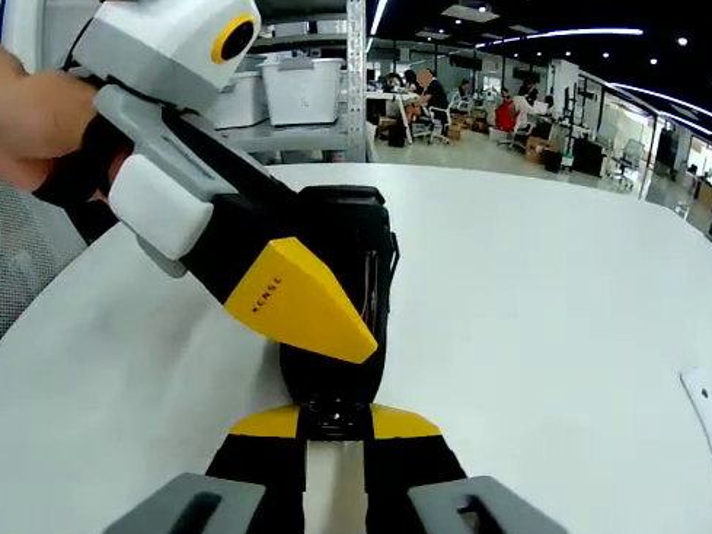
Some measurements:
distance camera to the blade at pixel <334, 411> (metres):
0.11
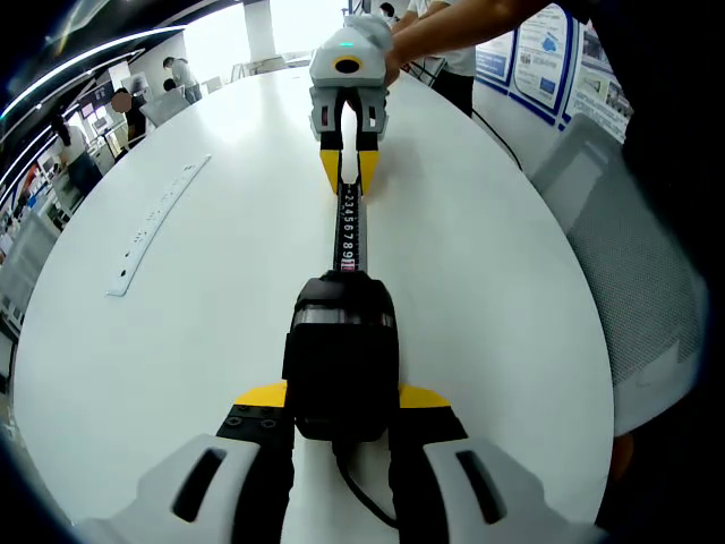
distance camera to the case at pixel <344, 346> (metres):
0.08
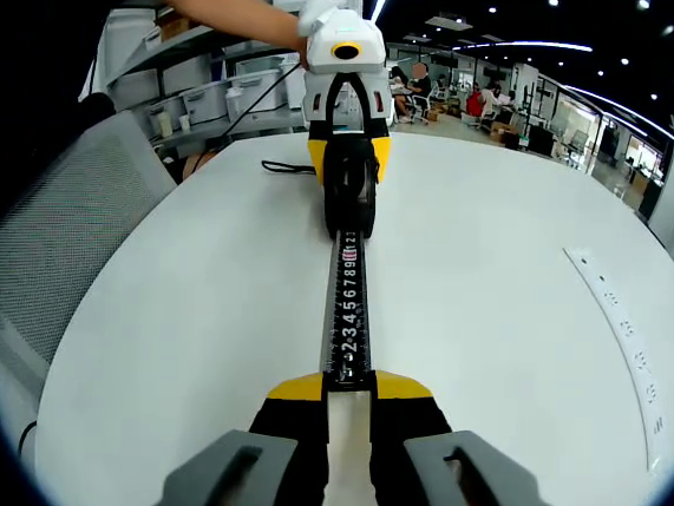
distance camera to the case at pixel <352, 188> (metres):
0.21
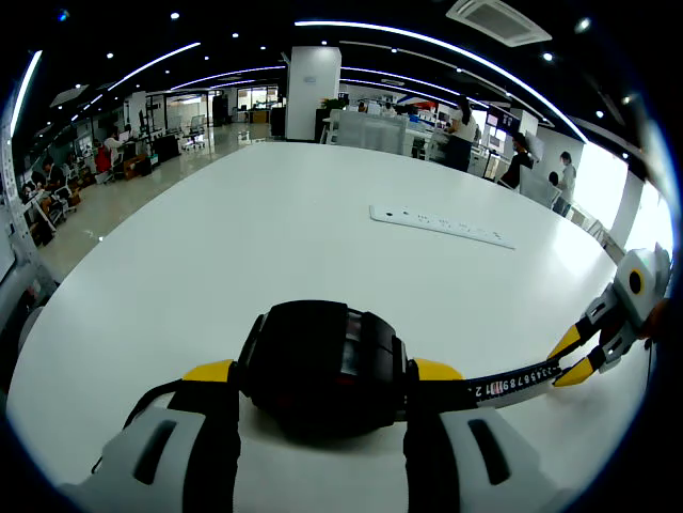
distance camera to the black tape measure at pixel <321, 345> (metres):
0.09
